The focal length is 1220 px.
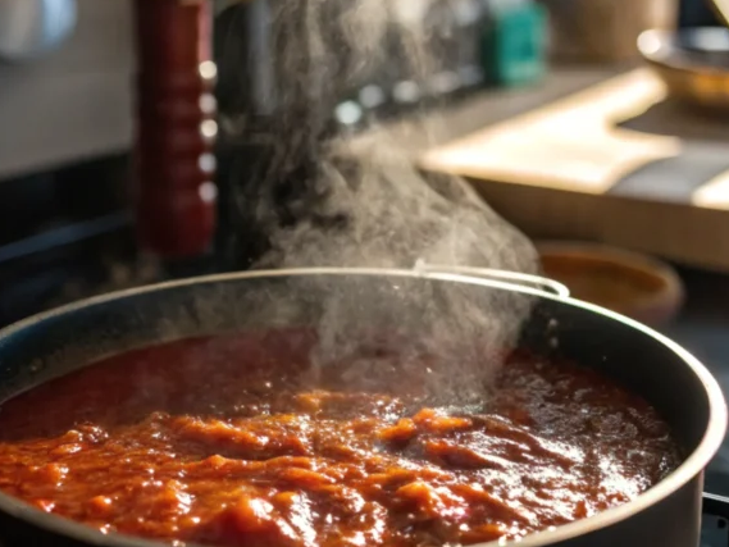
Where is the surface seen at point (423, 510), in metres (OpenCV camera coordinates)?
(0.03, 0.12, 0.63)

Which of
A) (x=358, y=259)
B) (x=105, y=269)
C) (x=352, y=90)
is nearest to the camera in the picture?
(x=358, y=259)

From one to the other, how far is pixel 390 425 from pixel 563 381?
0.47ft

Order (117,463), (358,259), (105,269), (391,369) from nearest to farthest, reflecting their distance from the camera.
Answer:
(117,463) → (391,369) → (358,259) → (105,269)

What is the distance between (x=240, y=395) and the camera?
0.83 metres

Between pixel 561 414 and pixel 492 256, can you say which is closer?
pixel 561 414

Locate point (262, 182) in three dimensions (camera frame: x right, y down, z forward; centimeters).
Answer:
(-11, -10, 134)

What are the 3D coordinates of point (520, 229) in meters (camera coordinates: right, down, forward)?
(0.21, -0.06, 1.62)

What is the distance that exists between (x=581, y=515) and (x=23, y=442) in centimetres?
33

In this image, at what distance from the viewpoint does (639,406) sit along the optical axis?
78cm

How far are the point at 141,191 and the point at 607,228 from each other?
614 mm

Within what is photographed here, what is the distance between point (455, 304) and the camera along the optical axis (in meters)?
0.82

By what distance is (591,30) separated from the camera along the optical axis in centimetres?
266

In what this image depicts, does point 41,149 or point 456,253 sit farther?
point 41,149

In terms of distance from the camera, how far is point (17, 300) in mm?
1244

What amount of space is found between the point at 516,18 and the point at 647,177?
737mm

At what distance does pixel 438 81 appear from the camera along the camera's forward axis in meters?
2.11

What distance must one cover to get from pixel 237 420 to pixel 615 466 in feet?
0.78

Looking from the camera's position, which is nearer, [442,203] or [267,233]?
[267,233]

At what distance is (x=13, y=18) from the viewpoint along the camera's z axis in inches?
51.5

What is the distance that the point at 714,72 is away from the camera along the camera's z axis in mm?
1986

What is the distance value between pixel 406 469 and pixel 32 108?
0.90m

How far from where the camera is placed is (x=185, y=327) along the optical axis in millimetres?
869
